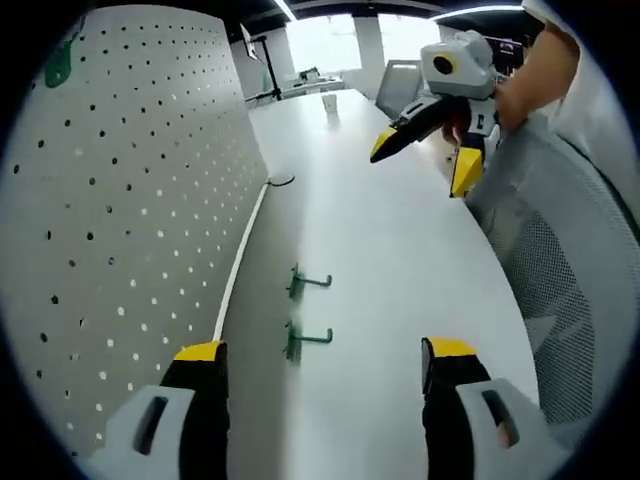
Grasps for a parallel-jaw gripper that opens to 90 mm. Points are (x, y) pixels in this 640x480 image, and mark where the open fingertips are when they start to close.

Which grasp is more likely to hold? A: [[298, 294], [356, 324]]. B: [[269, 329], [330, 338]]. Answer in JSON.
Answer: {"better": "B", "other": "misses"}

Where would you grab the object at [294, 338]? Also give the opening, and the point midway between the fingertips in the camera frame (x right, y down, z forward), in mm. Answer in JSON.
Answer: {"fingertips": [[269, 321], [325, 356]], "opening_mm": 72, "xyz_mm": [-27, 93, 195]}

